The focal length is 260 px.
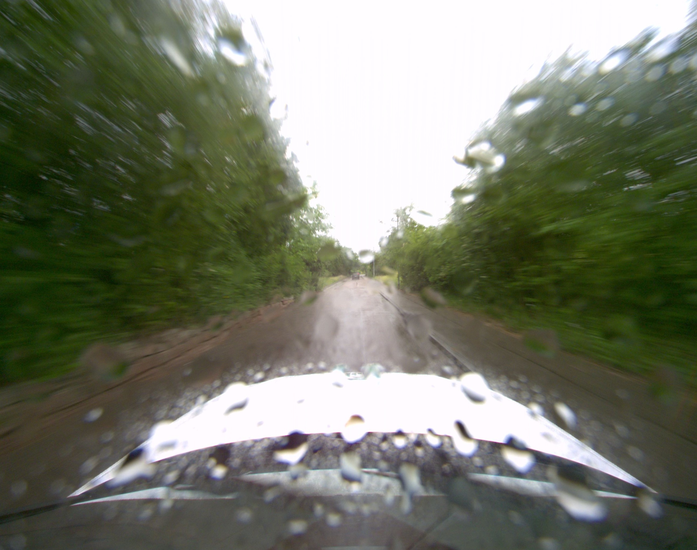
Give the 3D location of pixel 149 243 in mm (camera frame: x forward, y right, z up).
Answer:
(3877, -3032, 437)

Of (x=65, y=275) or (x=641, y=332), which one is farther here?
(x=641, y=332)

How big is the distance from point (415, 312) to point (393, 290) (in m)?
11.0

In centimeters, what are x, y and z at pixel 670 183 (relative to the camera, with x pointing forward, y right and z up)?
(300, 365, 103)

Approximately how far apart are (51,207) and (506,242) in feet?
24.7

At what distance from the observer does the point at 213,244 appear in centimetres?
665

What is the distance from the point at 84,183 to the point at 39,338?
161 cm

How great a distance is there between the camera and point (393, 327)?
7.27 m

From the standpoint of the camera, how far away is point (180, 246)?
4594mm

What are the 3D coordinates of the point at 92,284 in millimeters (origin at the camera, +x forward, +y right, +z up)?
(2709, -2710, -111)

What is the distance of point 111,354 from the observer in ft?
10.8

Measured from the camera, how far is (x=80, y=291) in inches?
114

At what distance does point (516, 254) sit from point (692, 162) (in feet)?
10.0

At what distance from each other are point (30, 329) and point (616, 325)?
757cm

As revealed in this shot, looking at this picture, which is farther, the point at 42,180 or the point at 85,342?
the point at 85,342

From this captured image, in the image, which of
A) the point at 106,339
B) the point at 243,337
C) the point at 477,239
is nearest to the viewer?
the point at 106,339

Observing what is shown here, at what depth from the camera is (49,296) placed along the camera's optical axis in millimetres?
2674

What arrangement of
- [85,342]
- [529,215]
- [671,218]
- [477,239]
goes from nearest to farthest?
[85,342], [671,218], [529,215], [477,239]

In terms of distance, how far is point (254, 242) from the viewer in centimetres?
904

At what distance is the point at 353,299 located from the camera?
14.9 m

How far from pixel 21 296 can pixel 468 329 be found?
6929mm

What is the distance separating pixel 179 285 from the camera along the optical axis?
4.92 m

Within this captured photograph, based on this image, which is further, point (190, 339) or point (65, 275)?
point (190, 339)
